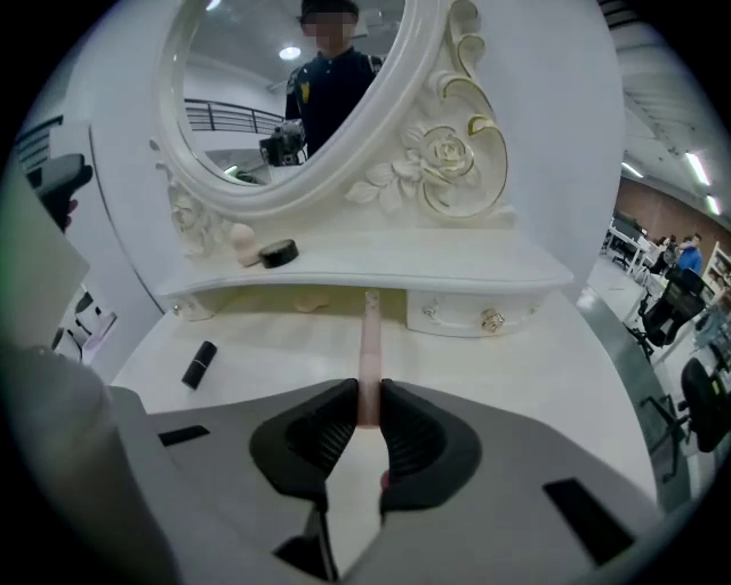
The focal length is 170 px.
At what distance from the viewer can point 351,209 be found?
24.3cm

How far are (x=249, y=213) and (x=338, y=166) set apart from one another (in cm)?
17.2

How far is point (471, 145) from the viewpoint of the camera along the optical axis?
154 mm

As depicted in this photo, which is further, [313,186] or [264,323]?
[264,323]

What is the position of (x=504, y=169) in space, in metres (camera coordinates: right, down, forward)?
(0.180, -0.164, 0.162)

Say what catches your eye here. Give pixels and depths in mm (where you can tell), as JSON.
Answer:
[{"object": "slim pale pink stick", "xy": [369, 343]}, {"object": "round dark compact", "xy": [278, 253], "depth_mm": 196}, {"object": "black lipstick tube", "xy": [199, 363]}]

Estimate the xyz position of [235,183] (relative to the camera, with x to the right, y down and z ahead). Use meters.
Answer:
(-0.244, -0.206, 0.242)

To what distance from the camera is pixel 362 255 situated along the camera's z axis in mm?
204

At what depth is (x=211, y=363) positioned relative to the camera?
8.21 inches

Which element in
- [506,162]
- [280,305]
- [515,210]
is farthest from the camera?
[280,305]

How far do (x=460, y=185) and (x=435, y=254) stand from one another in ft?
0.34

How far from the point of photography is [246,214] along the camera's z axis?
24.5 centimetres

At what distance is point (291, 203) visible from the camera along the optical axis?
230mm

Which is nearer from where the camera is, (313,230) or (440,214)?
(440,214)

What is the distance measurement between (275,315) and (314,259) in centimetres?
13.7

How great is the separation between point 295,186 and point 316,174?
38 millimetres

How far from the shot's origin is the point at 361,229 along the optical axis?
26.2 centimetres

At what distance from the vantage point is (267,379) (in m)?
0.19
